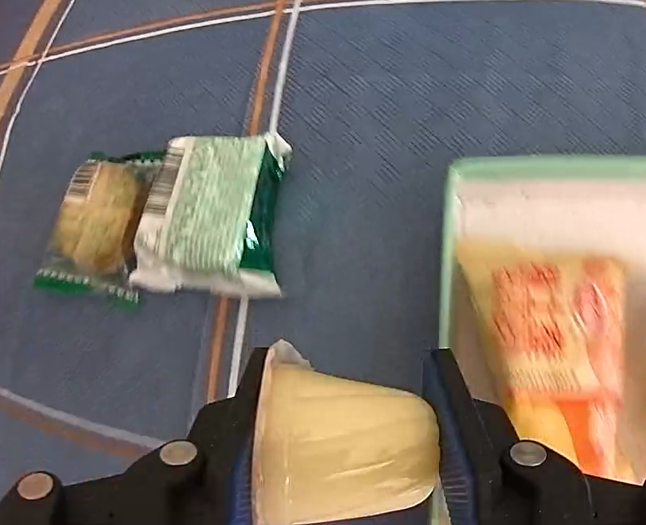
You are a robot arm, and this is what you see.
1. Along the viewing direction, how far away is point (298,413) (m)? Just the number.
0.099
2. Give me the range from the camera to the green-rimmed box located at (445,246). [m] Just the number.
0.166
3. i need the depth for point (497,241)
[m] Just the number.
0.182
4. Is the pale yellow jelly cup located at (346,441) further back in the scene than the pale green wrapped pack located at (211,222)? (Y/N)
N
